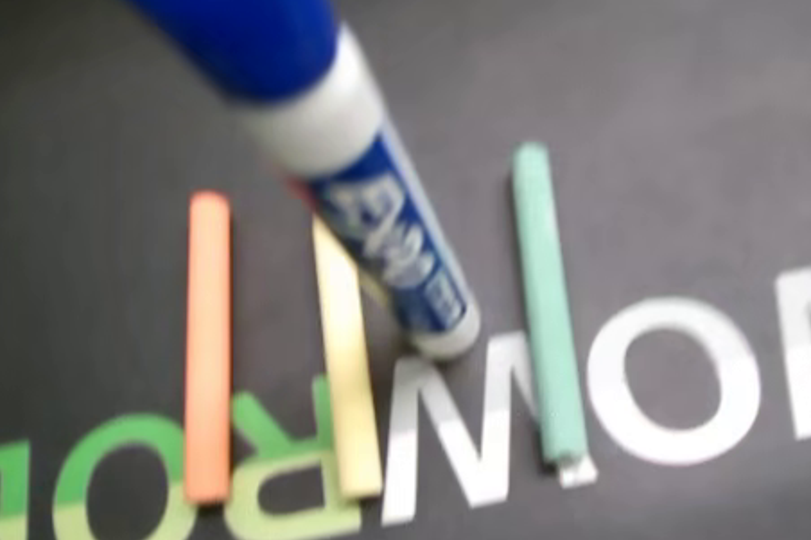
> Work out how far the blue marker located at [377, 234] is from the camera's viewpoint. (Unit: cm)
9.3cm.
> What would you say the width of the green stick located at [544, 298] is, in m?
0.010m.
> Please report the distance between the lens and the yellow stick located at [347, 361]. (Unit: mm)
147mm.
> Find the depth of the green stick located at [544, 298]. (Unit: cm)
14.5cm.
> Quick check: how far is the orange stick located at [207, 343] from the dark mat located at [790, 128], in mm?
157mm.
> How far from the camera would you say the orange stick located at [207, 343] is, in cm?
15.2cm.
